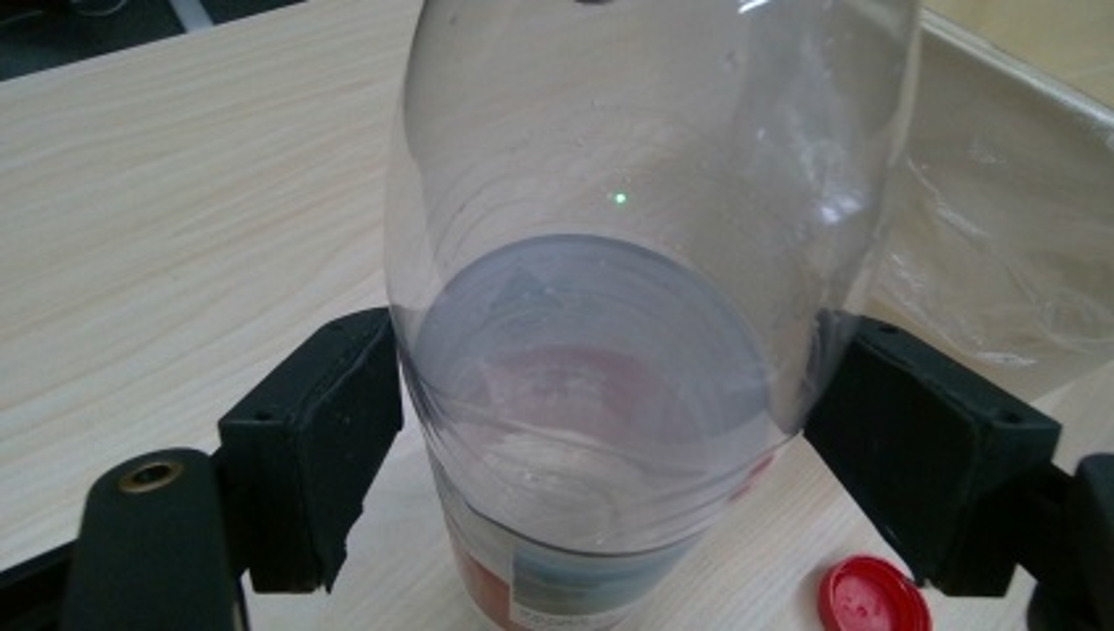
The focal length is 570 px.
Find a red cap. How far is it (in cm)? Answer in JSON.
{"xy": [870, 600], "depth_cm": 19.6}
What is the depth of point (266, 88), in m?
0.346
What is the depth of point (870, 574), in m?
0.197
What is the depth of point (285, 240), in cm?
27.7
